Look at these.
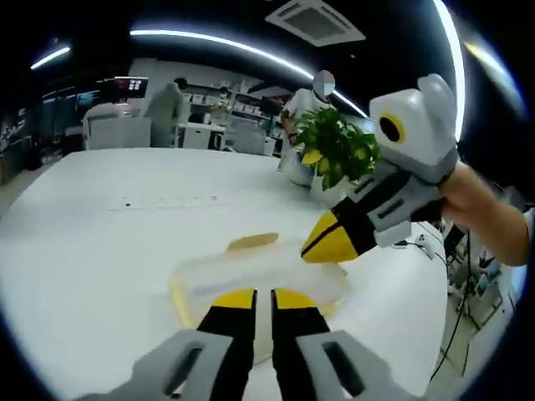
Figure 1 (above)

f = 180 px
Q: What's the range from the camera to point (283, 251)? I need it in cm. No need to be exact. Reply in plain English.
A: From where the picture was taken, point (283, 251) is about 31 cm away.
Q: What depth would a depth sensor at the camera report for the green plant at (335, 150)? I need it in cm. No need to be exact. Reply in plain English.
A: The depth of the green plant at (335, 150) is 47 cm.
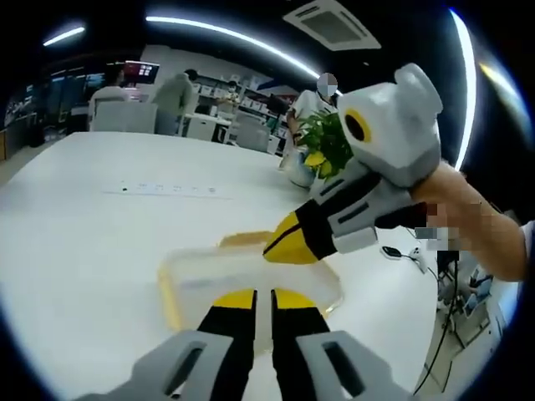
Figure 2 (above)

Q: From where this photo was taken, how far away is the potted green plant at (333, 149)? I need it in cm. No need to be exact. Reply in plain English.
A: From where the picture was taken, the potted green plant at (333, 149) is about 47 cm away.
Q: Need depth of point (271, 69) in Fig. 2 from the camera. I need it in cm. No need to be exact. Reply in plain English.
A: Point (271, 69) in Fig. 2 lies at roughly 418 cm from the camera.
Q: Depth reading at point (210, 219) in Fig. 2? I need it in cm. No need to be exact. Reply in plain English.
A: Looking through the camera, point (210, 219) in Fig. 2 is about 32 cm away.
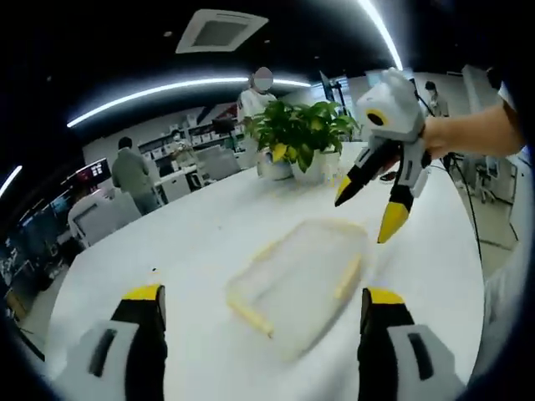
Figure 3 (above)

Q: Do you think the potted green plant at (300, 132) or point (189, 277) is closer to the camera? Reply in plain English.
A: Of the potted green plant at (300, 132) and point (189, 277), the camera is closer to point (189, 277).
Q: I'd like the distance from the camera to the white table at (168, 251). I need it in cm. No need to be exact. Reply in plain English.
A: The photo places the white table at (168, 251) at a depth of 41 cm.
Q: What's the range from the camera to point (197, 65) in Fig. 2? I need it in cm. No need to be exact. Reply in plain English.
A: Point (197, 65) in Fig. 2 sits 352 cm from the camera.
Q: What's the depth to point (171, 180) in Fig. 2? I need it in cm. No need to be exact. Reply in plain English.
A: The estimated depth of point (171, 180) in Fig. 2 from the camera is 39 cm.
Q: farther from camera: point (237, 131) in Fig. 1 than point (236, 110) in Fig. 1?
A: No
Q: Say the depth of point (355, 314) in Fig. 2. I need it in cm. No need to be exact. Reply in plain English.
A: The depth at point (355, 314) in Fig. 2 is 22 cm.
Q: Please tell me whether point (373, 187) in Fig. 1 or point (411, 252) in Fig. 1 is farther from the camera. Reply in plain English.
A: Of point (373, 187) in Fig. 1 and point (411, 252) in Fig. 1, the one sitting further away is point (411, 252) in Fig. 1.
